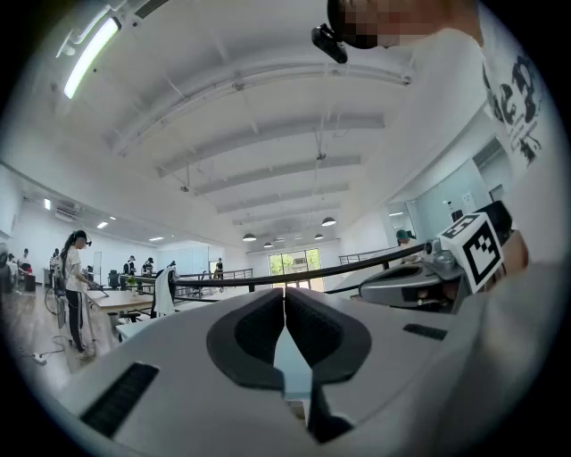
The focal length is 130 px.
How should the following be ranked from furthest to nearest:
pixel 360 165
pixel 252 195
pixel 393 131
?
pixel 252 195 → pixel 360 165 → pixel 393 131

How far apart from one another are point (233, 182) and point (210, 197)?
1339 millimetres

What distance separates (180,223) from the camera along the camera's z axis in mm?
3510

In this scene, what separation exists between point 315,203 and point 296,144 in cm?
323.4

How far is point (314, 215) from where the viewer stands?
6351 mm

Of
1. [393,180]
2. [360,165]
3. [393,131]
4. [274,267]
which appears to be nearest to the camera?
[393,131]

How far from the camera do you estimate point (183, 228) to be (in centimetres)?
358.3

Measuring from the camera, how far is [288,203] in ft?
18.623

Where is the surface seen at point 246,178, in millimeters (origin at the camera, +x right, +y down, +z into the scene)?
(-1165, -1398, 3942)

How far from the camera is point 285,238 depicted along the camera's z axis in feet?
21.953

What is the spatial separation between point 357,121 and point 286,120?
1.571m

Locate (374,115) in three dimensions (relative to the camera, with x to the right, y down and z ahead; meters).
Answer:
(1.989, -2.409, 2.144)

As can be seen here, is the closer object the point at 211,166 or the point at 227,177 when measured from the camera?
the point at 211,166

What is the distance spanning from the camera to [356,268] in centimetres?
116.5

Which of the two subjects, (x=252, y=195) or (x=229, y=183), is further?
(x=252, y=195)

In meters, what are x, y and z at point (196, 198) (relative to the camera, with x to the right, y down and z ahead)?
(-3.138, -0.915, 4.264)

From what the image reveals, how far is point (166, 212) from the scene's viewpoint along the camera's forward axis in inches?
119.18

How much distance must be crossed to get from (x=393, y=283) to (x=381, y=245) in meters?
4.912

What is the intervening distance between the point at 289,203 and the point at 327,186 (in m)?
1.705

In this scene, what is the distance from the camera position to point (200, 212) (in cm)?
447.3

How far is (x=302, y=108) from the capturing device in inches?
81.49

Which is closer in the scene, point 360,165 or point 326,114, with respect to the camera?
point 326,114

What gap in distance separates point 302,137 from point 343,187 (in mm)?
2944
